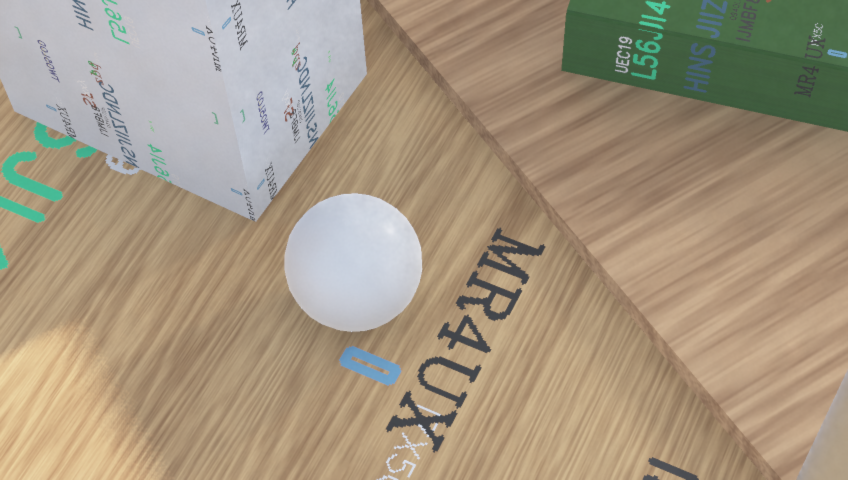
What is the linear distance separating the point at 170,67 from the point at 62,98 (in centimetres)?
6.5

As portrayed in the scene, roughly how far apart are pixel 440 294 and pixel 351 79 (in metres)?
0.085

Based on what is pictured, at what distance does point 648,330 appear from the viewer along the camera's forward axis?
0.400m

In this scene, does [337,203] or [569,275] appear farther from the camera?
[569,275]

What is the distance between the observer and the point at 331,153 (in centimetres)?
44.4

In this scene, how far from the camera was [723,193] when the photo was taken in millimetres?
422

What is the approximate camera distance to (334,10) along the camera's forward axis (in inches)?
16.50

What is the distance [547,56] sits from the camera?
0.455 metres

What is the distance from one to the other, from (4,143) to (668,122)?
0.216m

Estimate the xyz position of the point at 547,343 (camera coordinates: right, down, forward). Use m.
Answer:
(0.036, 0.030, 0.402)

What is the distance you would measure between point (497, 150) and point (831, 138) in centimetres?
10.5

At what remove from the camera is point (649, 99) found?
0.443 metres

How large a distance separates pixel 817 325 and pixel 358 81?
168 millimetres

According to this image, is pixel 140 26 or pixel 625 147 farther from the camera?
pixel 625 147

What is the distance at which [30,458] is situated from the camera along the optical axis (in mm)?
386

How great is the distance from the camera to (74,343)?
407 millimetres

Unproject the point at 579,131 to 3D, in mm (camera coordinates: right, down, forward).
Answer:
(50, -35, 437)

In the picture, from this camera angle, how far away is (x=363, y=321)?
38.6 cm

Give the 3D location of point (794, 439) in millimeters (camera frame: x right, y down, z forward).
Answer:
(101, 54, 375)

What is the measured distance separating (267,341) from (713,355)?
0.130 meters
